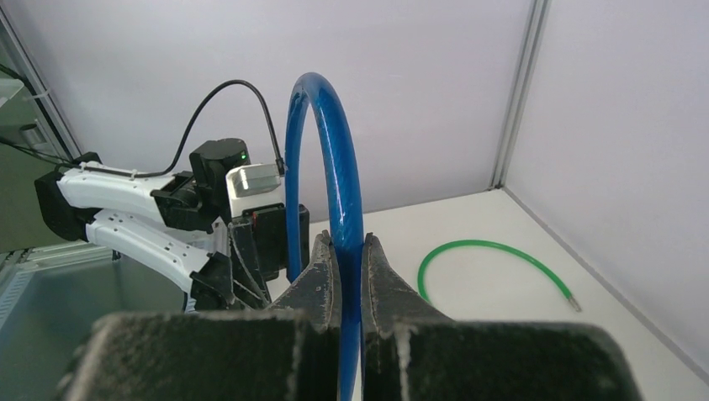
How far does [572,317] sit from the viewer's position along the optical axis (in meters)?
0.68

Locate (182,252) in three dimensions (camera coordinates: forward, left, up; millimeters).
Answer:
(599, 283, -86)

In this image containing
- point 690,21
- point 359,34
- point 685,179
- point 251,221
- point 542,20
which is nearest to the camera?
point 251,221

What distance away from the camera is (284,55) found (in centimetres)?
74.1

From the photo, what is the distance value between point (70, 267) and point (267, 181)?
727 mm

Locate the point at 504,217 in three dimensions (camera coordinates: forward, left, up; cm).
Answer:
(92.3, -38.4, -4.3)

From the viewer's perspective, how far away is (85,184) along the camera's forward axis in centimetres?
52.2

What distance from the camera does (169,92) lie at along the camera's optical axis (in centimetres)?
73.1

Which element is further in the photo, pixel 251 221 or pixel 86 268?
pixel 86 268

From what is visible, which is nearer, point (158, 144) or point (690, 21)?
point (690, 21)

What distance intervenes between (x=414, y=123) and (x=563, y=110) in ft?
1.10

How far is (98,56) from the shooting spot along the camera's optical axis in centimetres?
66.4

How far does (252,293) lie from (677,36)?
2.393ft

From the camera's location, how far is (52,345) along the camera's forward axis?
2.155 ft

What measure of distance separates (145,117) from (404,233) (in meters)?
0.62

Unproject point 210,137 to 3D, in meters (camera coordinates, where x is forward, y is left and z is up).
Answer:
(0.803, 0.317, 0.140)

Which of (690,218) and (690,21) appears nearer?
(690,21)

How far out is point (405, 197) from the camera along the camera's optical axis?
40.82 inches

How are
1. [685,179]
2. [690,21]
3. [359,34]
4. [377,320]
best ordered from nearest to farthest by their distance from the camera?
1. [377,320]
2. [690,21]
3. [685,179]
4. [359,34]

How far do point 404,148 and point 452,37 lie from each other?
0.28 meters

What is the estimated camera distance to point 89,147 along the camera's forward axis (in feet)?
2.48

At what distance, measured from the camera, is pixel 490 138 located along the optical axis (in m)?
0.99

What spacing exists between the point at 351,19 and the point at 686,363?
86.9 cm
